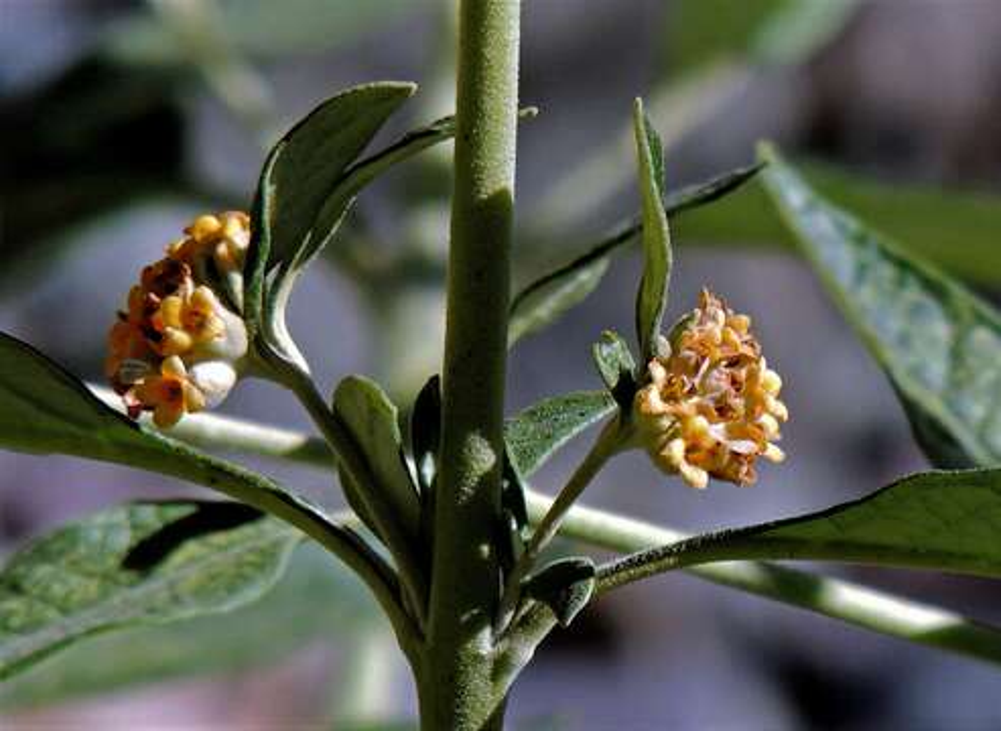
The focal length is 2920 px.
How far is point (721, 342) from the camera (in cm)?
24.0
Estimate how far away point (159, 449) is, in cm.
24.5
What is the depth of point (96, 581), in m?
0.274
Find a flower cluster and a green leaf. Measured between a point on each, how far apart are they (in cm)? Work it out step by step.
Flower cluster: at (183, 323), depth ≈ 24.1 cm
Green leaf: at (650, 236), depth ≈ 23.0 cm
Gap in the image plane ≈ 3.9 cm
Depth gap = 24.1 - 23.0 = 1.1 cm
Straight-line distance = sqrt(gap in the image plane^2 + depth gap^2) = sqrt(3.9^2 + 1.1^2) = 4.1 cm
